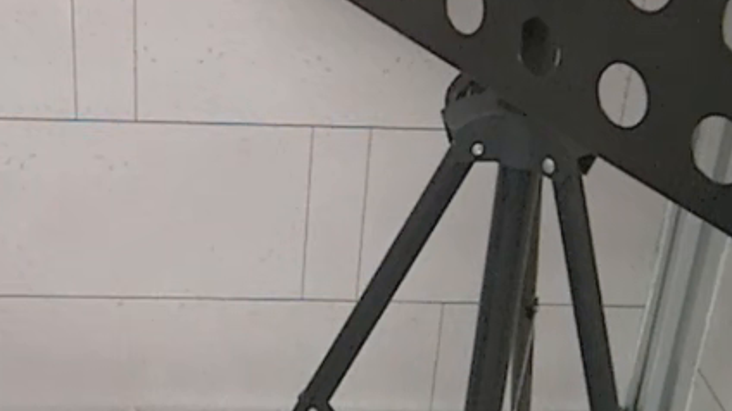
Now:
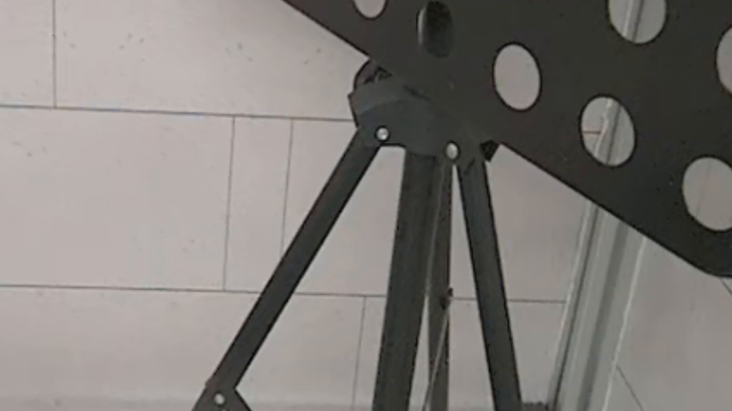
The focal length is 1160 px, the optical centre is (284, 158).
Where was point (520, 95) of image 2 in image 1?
[626, 113]
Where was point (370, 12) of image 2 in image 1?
[466, 29]
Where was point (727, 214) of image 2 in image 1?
out of view
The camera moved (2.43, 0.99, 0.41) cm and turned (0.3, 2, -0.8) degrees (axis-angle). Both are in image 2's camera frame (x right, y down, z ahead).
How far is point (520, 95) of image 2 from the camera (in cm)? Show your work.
Match in image 1: (626, 113)
Lens distortion: small
Corrected for the turn = (626, 113) rotated by (-0.3, -2, 0.8) degrees = (583, 124)
Disparity in x = 583 − 520 = 63 px
Pixels from centre = 583 − 284 = 299 px
Depth = (focal length × move right − pixels from centre × move ahead) ÷ disparity = (1160 × 2.43 − 299 × 0.41) ÷ 63 = (2818.8 − 122.59) ÷ 63 = 2696.21 ÷ 63 = 42.8 cm
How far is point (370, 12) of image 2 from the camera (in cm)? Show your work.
Match in image 1: (466, 29)
Lens distortion: small, but non-square pixels can throw off triangulation
Depth ≈ 49.1 cm
